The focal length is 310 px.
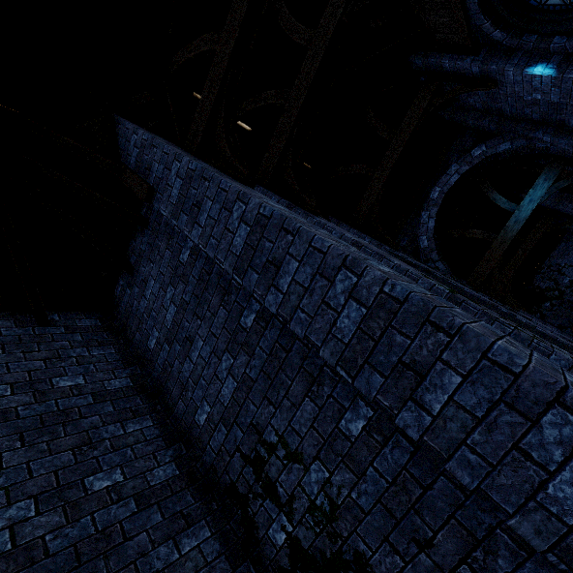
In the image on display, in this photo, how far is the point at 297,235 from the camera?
2.73m

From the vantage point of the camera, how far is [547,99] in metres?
6.97

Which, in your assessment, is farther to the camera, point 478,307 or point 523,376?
point 478,307

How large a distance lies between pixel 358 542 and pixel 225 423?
1.79 m

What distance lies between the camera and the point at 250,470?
3307mm

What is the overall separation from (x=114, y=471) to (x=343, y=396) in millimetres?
2746

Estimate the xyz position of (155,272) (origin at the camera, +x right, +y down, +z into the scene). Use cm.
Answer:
(-204, -22, 486)

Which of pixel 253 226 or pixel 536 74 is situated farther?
pixel 536 74

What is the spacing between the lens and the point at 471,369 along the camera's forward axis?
1823 mm

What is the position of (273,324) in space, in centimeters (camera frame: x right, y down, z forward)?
(-13, 40, 323)

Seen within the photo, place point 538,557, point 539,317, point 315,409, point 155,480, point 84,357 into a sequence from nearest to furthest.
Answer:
point 538,557 → point 315,409 → point 155,480 → point 84,357 → point 539,317

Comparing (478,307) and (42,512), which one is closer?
(42,512)

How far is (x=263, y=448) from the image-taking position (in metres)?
3.21

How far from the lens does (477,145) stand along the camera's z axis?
969 centimetres

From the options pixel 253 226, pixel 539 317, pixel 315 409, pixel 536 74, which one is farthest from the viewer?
pixel 539 317

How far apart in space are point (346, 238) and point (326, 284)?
2252 millimetres

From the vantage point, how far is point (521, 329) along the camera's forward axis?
351 cm

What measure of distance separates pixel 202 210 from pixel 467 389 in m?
3.15

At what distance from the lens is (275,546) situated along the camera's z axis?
9.93 feet

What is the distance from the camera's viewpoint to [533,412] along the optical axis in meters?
1.63

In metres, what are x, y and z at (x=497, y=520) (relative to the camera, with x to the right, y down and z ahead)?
(1.34, 1.48, 1.92)

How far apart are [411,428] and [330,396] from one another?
850 millimetres

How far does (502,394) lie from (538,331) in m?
4.89
